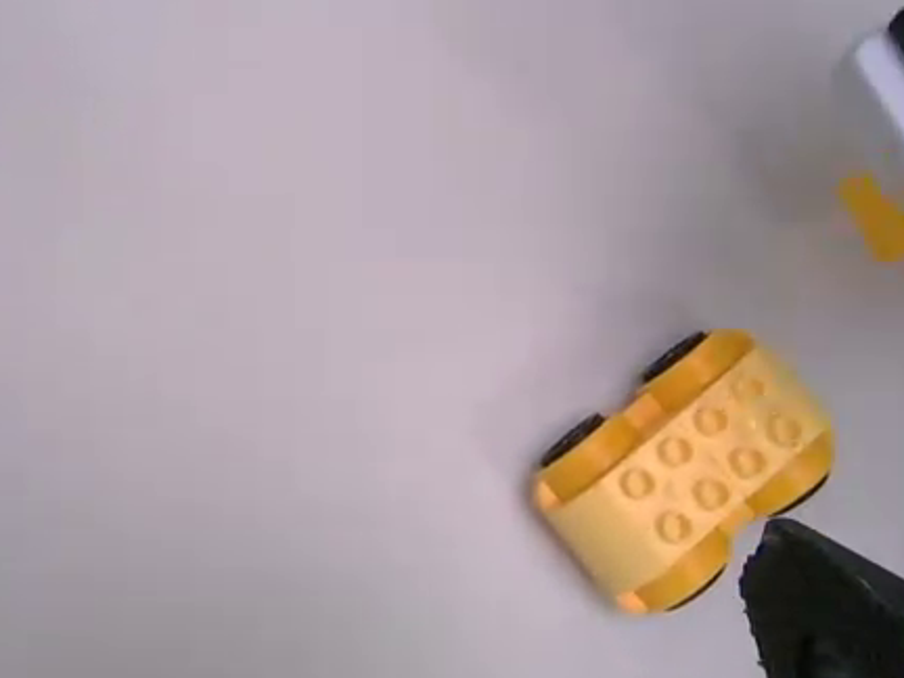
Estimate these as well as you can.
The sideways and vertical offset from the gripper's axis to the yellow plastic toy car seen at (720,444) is 12 centimetres to the right and 9 centimetres down.
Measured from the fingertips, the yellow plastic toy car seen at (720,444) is 20 centimetres away.
